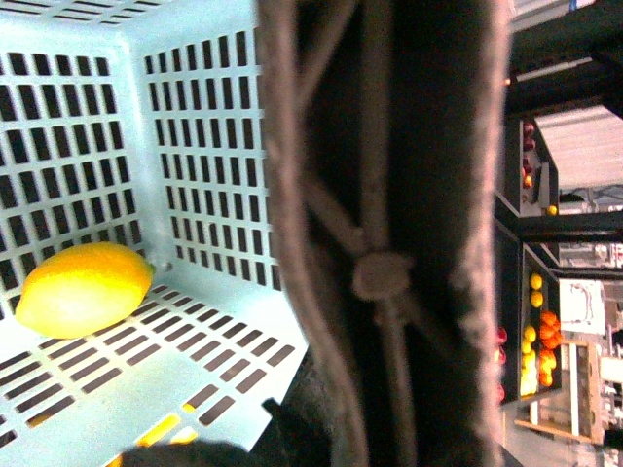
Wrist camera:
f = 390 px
3cm: is the lemon wider than that? (yes/no)
Answer:
yes
How much distance separates the camera from the lemon?
Answer:
about 25.2cm
